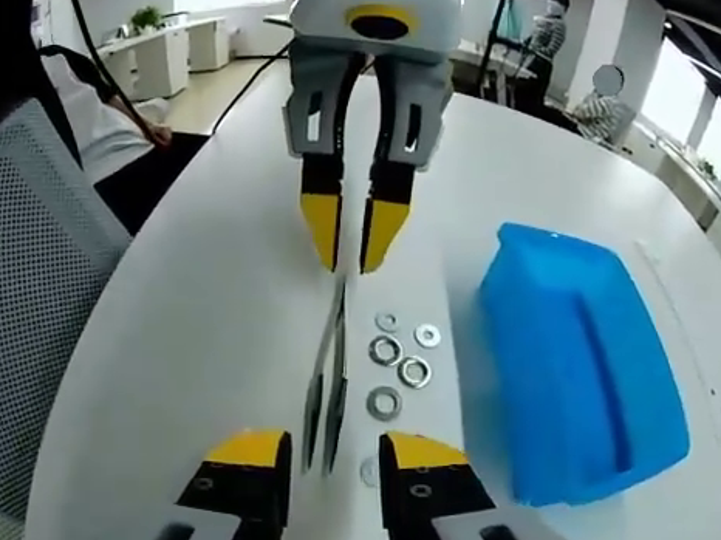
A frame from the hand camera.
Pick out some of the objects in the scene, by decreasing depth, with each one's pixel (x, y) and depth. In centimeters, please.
white cabinet: [208, 39]; 279.8 cm
white cabinet: [155, 64]; 221.9 cm
metal washer: [387, 322]; 19.6 cm
metal washer: [427, 336]; 19.2 cm
metal washer: [375, 353]; 18.0 cm
blue plastic bin: [591, 403]; 16.1 cm
metal washer: [369, 471]; 13.8 cm

